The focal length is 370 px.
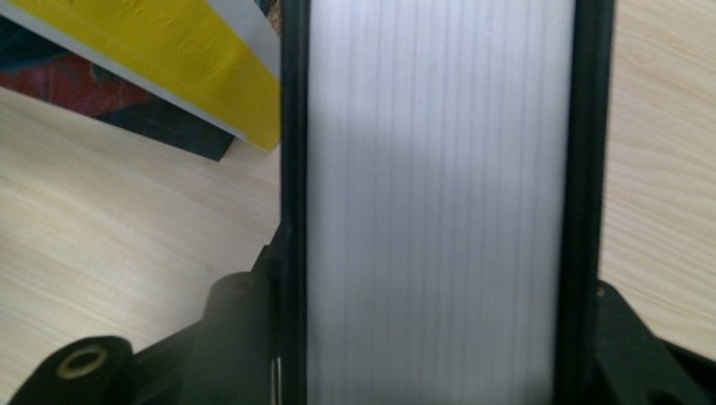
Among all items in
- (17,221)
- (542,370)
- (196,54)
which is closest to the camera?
(542,370)

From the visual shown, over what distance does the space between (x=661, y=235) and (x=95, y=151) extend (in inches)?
16.27

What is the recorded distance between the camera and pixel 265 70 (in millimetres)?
196

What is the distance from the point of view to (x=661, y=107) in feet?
0.868

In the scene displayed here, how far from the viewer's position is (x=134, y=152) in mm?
259

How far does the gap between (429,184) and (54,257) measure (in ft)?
1.006

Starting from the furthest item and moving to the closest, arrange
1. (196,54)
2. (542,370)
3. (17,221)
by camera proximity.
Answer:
(17,221), (196,54), (542,370)

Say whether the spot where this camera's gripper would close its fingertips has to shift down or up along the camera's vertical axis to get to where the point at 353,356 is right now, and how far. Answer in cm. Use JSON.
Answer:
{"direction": "down", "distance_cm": 2.0}

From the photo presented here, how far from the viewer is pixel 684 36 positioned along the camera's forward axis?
26.4 cm

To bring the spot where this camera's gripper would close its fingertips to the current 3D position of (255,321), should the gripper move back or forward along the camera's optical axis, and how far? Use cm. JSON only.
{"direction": "back", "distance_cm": 4.3}

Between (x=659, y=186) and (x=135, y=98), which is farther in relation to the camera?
(x=659, y=186)

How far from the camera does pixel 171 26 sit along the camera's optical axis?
0.130 meters

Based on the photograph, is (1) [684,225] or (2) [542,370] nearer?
(2) [542,370]

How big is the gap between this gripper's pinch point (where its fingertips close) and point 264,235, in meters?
0.168

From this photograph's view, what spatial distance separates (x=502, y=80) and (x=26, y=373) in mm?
359

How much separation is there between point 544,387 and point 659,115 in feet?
0.961

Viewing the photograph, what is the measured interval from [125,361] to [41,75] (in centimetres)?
11.0

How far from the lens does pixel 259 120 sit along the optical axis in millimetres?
218

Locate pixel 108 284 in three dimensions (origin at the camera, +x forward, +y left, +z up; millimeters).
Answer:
(261, 178, -59)

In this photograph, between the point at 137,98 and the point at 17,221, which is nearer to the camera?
the point at 137,98

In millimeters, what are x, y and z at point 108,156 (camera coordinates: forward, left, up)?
(258, 176, 33)

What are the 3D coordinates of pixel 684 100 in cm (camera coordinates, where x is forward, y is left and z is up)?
(26.5, -23.8, 7.4)

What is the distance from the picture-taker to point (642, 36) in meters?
0.263

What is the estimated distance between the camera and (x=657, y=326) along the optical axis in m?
0.269

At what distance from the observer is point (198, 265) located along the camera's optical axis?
10.30 inches

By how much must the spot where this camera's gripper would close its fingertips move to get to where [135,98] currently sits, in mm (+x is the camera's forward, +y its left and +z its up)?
(46, 105, 52)
